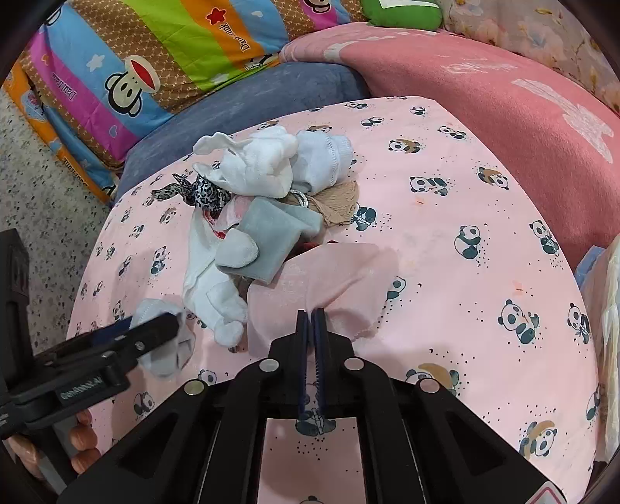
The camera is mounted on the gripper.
deeper object, the spot at pixel (476, 338) vs the spot at pixel (217, 378):
spot at pixel (217, 378)
estimated depth of the spot at pixel (342, 285) (mm):
132
farther one between the spot at pixel (183, 168) and the spot at pixel (202, 294):
spot at pixel (183, 168)
measured depth of the spot at pixel (406, 109) (mm):
272
Euclidean distance the spot at pixel (202, 294) to the spot at pixel (183, 168) (mm):
268
